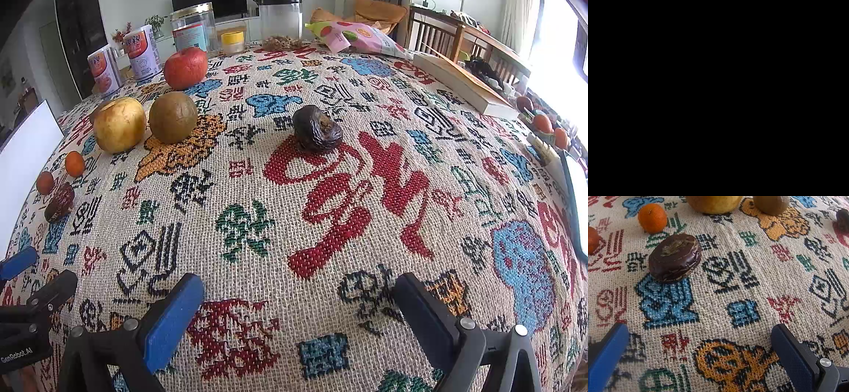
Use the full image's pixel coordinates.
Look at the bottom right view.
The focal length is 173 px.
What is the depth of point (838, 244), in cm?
16.4
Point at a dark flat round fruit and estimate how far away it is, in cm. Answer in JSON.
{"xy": [675, 257], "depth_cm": 11.7}
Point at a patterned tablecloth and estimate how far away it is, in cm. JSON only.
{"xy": [728, 286], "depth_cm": 13.1}
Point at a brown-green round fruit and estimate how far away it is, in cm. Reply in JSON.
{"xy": [771, 196], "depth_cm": 16.9}
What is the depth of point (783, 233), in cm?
17.0
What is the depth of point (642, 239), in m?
0.166
